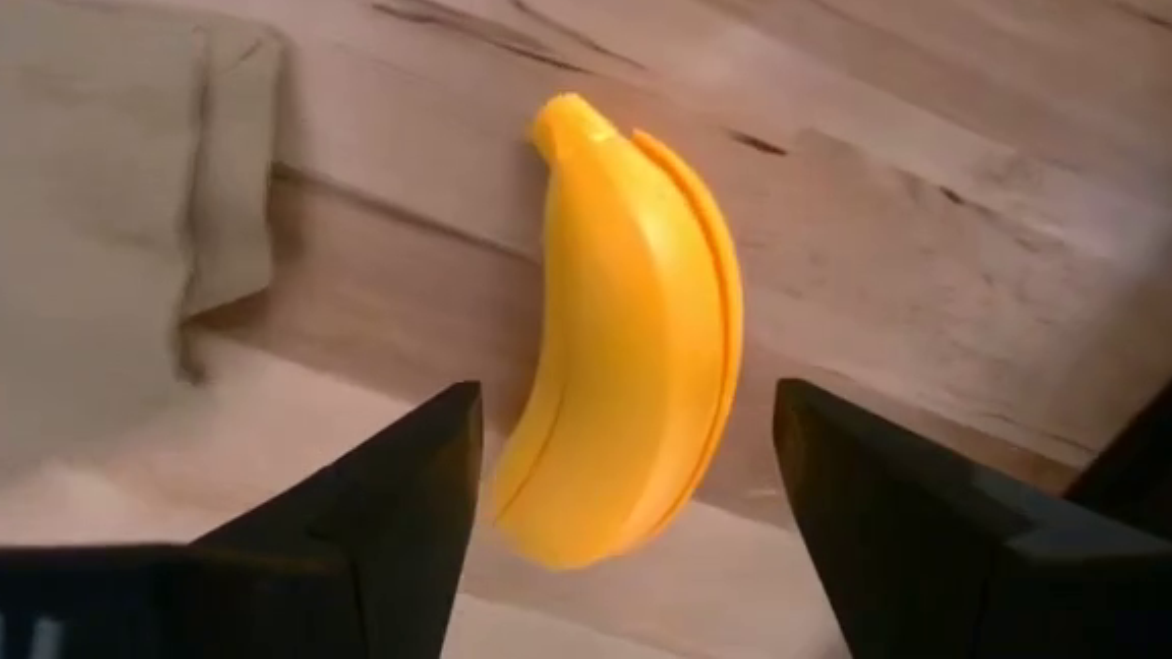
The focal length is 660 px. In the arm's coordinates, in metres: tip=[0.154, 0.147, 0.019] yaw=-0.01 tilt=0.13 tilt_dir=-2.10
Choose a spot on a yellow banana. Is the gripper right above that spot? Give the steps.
Yellow banana: at (627, 336)
Spot straight below the gripper: (639, 398)
Gap right in the picture ≈ -0.002 m
Gap up in the picture ≈ 0.010 m
Picture right, in the arm's axes = (cos(yaw), sin(yaw)) = (cos(-0.01), sin(-0.01)) = (1.000, -0.010)
Picture up, in the arm's axes = (-sin(yaw), cos(yaw)) = (0.010, 1.000)
Move = gap right × picture right + gap up × picture up = -0.002 × (1.000, -0.010) + 0.010 × (0.010, 1.000) = (-0.002, 0.010) m
Goal = tip + move = (0.154, 0.147) + (-0.002, 0.010) = (0.152, 0.157) m
Distance to move = √((-0.002)² + 0.010²) = 0.010 m
Lined up (within 0.02 m)? 0.010 < 0.02, so yes
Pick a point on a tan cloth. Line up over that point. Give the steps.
Tan cloth: at (53, 214)
Spot straight below the gripper: (639, 398)
Gap right in the picture ≈ -0.106 m
Gap up in the picture ≈ 0.026 m
Picture right, in the arm's axes = (cos(yaw), sin(yaw)) = (cos(-0.01), sin(-0.01)) = (1.000, -0.010)
Picture up, in the arm's axes = (-sin(yaw), cos(yaw)) = (0.010, 1.000)
Move = gap right × picture right + gap up × picture up = -0.106 × (1.000, -0.010) + 0.026 × (0.010, 1.000) = (-0.106, 0.027) m
Goal = tip + move = (0.154, 0.147) + (-0.106, 0.027) = (0.048, 0.174) m
Distance to move = √((-0.106)² + 0.027²) = 0.109 m
Lined up to begin with (within 0.02 m)? 0.109 ≥ 0.02, so no
